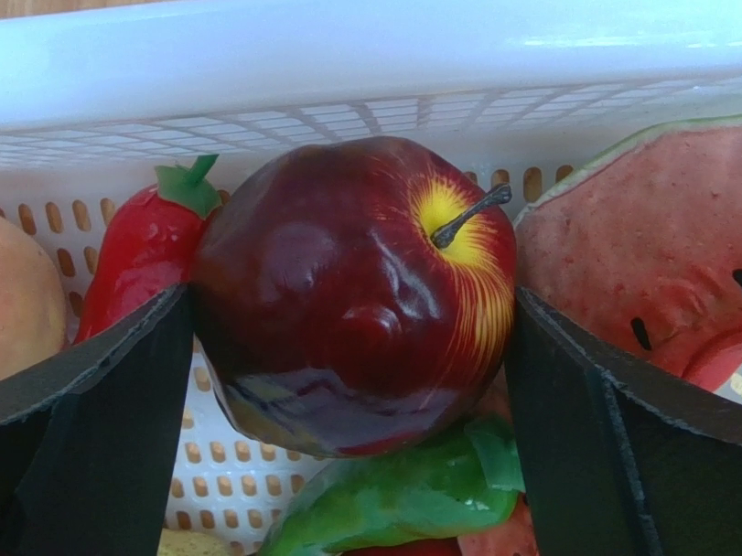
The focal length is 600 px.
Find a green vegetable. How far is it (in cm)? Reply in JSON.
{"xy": [395, 494], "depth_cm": 14.3}
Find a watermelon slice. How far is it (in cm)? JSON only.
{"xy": [714, 241], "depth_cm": 10.7}
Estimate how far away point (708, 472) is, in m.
0.062
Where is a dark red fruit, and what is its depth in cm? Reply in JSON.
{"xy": [355, 296], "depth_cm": 11.1}
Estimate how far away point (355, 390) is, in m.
0.115
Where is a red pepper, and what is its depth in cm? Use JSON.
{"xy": [143, 254], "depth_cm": 14.6}
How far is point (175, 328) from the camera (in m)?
0.123
